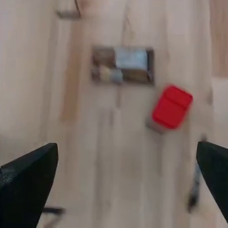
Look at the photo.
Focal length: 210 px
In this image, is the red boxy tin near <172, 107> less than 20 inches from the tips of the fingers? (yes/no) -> yes
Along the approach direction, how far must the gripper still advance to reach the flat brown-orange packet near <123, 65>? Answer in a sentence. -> Along where the gripper points, the separation between its tips and the flat brown-orange packet near <123, 65> is 12.7 inches.
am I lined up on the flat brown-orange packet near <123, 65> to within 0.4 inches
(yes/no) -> no
